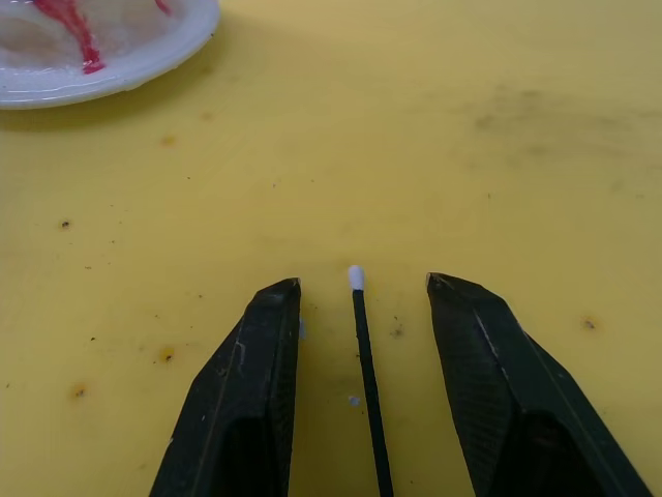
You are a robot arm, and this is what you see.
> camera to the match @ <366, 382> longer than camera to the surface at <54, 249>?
Nope
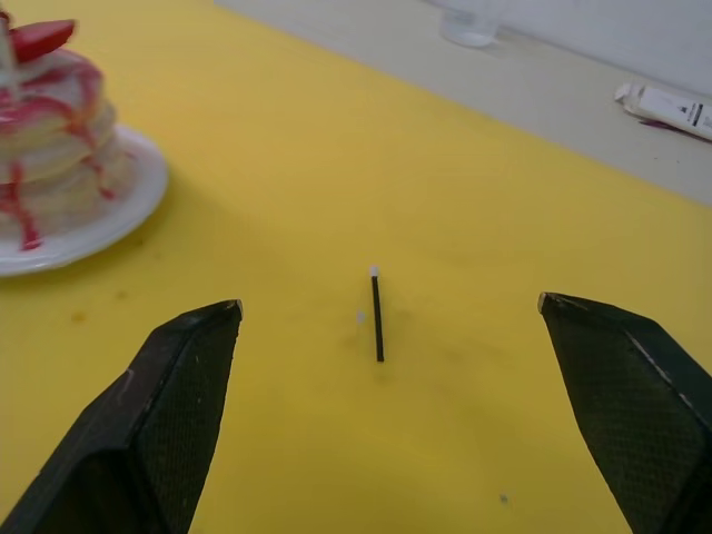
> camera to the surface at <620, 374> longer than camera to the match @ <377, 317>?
Nope
